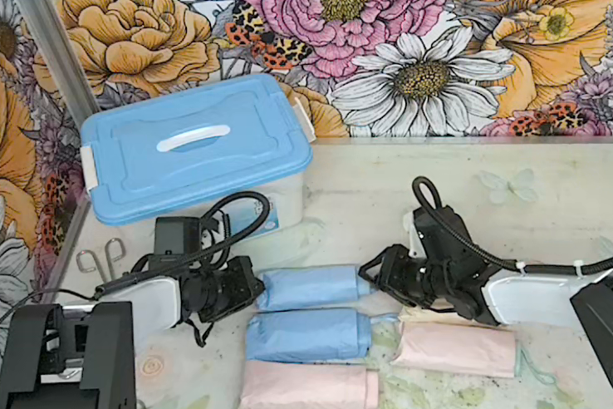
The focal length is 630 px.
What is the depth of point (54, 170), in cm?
111.5
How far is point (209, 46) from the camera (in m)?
1.119
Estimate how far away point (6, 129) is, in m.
0.961
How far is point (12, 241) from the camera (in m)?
0.978
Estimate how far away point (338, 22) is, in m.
1.083
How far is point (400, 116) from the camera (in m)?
1.245
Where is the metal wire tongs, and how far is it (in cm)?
(113, 238), 107.9 cm
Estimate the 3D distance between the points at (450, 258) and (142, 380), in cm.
49.1
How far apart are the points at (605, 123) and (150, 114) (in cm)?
86.0
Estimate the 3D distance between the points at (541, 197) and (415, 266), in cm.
37.0
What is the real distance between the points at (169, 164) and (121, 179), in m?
0.073
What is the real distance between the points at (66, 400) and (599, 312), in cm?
45.1
